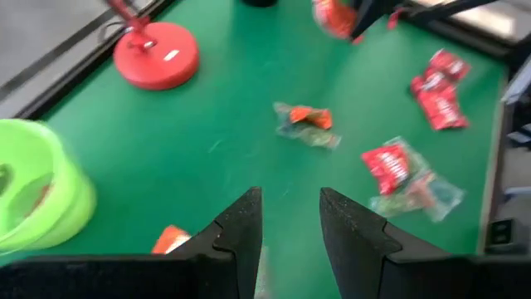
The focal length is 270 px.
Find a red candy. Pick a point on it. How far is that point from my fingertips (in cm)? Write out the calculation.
Where the fingertips would meet: at (292, 199), depth ≈ 11.0 cm
Red candy: at (384, 159), depth ≈ 45.3 cm
Forward = object depth − fingertip depth = 45.3 − 11.0 = 34.3 cm
Right of the fingertips ≈ 18.7 cm
Down from the fingertips ≈ -0.7 cm
Distance = √(forward² + right² + down²) = √(34.3² + 18.7² + (-0.7)²) = 39.1 cm
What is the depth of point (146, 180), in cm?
41.0
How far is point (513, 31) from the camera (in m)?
0.643
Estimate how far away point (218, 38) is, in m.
0.551
